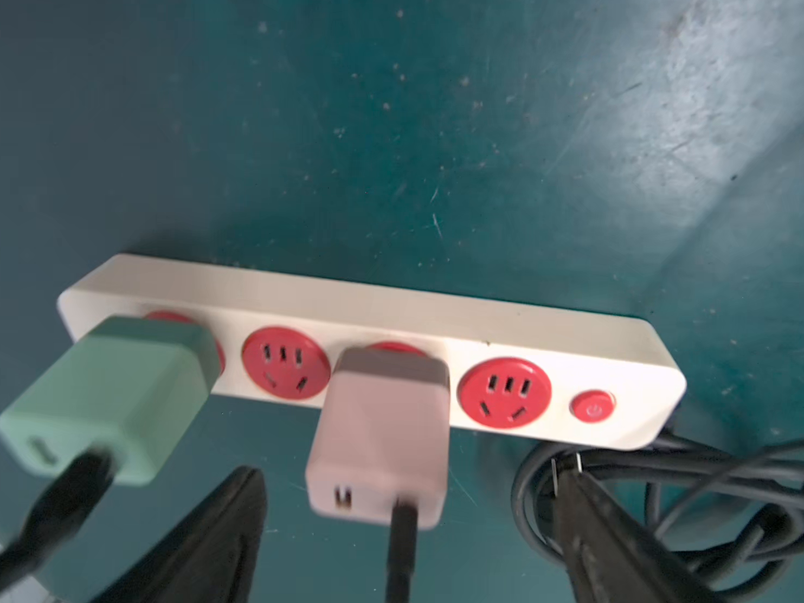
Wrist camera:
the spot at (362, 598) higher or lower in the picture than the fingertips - lower
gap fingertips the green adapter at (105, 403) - 4 in
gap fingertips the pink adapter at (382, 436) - 1 in
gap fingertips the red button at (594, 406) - 3 in
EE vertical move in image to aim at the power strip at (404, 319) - up
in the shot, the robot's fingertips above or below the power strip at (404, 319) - below
